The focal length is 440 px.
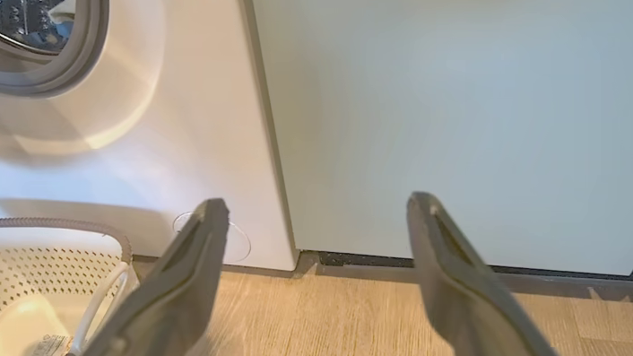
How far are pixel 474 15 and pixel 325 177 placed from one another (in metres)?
0.23

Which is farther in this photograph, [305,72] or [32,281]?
[32,281]

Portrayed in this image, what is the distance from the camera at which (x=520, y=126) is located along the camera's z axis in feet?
1.33

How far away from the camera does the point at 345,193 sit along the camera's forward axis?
503mm

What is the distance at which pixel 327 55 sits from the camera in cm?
38.7

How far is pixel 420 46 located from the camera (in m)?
0.37

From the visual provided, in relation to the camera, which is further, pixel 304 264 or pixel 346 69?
pixel 304 264

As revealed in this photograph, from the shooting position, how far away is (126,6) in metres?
0.40

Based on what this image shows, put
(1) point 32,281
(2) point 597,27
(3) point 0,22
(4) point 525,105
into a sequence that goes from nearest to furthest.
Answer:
1. (2) point 597,27
2. (4) point 525,105
3. (3) point 0,22
4. (1) point 32,281

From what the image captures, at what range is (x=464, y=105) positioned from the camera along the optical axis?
0.40 metres

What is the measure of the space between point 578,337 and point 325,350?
326 millimetres

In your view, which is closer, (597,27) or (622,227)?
(597,27)

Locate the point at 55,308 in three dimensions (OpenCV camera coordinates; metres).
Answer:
(-0.390, 0.193, 0.651)

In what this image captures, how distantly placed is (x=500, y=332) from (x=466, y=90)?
350 mm

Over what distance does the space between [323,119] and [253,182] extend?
13.0 cm

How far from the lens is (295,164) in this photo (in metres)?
0.48

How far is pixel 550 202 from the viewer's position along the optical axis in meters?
0.46

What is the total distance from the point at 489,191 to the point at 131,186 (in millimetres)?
434

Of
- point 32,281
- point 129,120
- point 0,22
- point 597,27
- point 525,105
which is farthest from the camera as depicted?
point 32,281

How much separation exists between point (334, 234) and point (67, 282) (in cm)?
40.4

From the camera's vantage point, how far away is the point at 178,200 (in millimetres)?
566

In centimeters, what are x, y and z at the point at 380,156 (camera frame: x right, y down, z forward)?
(6.6, -2.2, 45.8)

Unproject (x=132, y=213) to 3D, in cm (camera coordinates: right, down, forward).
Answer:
(-25.6, 5.0, 60.5)
